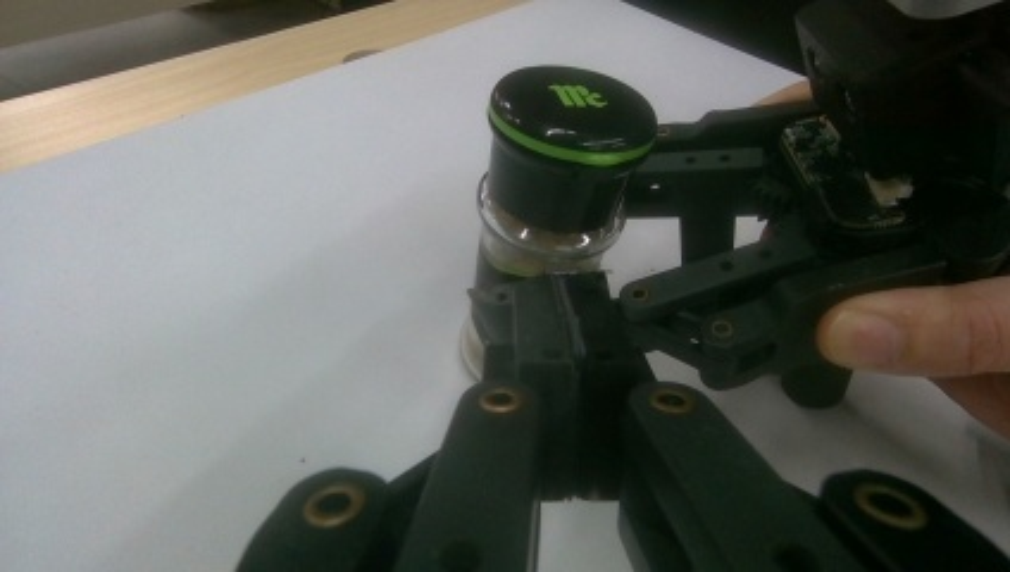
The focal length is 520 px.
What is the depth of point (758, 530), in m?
0.050
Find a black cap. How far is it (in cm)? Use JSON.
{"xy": [572, 122], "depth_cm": 11.5}
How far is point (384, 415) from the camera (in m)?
0.178
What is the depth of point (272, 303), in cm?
20.2
